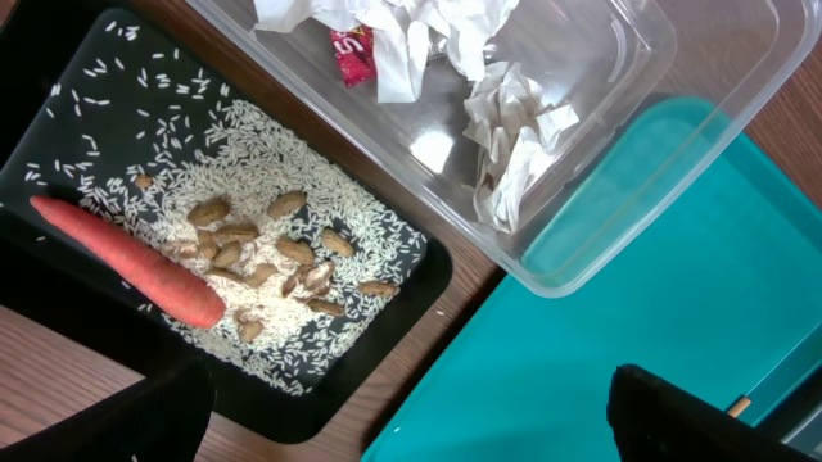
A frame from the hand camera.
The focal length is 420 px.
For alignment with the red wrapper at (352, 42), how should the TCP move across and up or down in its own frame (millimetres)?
To center the red wrapper at (352, 42) on the tool axis, the gripper moves 32 millimetres to the left and 65 millimetres up.
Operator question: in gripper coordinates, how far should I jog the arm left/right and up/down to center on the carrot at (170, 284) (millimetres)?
To line the gripper up with the carrot at (170, 284) in its own frame, it should move 156 millimetres to the left and 76 millimetres down.
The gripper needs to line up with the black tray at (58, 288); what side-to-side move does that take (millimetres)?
Centering the tool tip on the black tray at (58, 288) calls for a sideways translation of 231 millimetres to the left.
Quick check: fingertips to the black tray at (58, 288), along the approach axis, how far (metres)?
For the fingertips to be even with the black tray at (58, 288), the arm must advance 0.155 metres.
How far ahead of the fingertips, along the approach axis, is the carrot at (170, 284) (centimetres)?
The approach-axis offset between the TCP and the carrot at (170, 284) is 15.5 centimetres.
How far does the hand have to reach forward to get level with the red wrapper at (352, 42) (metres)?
Only counting the approach direction, the red wrapper at (352, 42) is forward of the fingertip plane by 0.176 metres.
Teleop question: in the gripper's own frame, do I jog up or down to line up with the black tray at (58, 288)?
For pointing at the black tray at (58, 288), the required vertical shift in the gripper's frame is down.
